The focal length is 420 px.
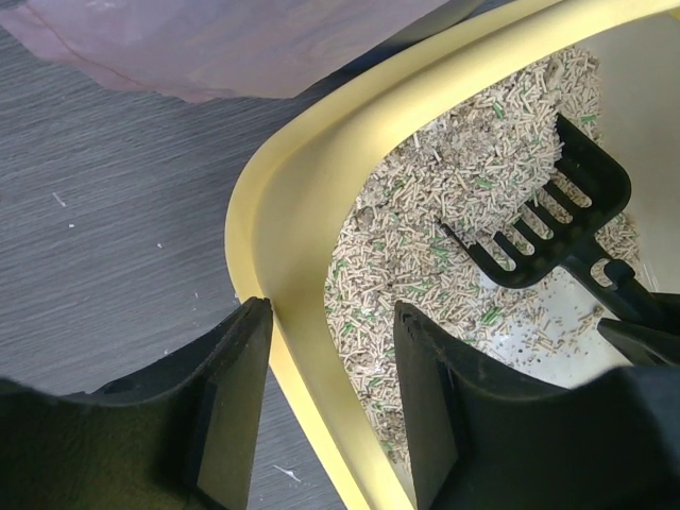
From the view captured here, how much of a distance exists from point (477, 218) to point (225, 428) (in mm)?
225

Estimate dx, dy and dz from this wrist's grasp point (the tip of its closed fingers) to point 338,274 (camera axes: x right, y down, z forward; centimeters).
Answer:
(0.2, -0.7, 11.3)

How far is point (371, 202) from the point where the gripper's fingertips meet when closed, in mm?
118

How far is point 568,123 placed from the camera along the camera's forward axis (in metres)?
0.261

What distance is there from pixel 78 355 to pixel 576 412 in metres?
0.313

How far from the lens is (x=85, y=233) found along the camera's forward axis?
0.879 feet

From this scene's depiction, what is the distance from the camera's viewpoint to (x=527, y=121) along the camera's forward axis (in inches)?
9.98

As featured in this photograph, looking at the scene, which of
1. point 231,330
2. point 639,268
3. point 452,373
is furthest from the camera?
point 639,268

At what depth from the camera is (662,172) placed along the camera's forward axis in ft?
0.882

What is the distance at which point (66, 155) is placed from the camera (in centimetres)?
26.1

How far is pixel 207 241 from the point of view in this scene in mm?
277

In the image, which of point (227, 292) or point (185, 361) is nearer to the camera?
point (185, 361)

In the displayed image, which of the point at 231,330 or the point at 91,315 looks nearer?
the point at 231,330

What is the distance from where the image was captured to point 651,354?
0.716 ft

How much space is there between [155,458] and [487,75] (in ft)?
0.469

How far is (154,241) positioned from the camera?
273 mm

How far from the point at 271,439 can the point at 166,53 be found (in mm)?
284

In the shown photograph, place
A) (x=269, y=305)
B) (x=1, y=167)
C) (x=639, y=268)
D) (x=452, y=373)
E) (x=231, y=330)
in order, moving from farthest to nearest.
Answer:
(x=639, y=268)
(x=1, y=167)
(x=269, y=305)
(x=231, y=330)
(x=452, y=373)

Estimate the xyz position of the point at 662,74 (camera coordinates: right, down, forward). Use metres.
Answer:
(0.179, -0.102, 0.230)

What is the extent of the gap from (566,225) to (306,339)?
0.624 ft

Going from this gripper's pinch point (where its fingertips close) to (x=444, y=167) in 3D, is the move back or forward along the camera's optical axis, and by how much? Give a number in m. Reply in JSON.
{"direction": "forward", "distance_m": 0.104}

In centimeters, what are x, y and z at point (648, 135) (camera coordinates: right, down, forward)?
(19.4, -7.7, 26.0)

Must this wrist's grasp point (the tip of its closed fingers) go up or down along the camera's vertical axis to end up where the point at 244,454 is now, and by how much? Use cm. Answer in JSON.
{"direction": "down", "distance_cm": 3.2}

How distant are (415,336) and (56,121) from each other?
0.885 feet

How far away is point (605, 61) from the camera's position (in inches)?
9.74

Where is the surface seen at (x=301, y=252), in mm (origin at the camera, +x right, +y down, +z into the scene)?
(-14, -2, 147)

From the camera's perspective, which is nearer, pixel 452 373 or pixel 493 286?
pixel 452 373
